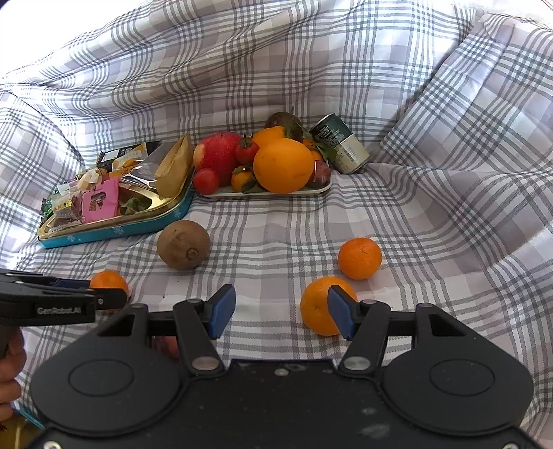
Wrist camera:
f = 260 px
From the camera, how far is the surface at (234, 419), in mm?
39 millimeters

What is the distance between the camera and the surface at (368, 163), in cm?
38.3 centimeters

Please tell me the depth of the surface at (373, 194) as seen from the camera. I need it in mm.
325 millimeters

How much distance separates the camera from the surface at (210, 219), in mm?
311 millimeters

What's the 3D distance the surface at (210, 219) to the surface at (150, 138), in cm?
26.6 centimeters

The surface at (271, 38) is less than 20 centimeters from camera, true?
no

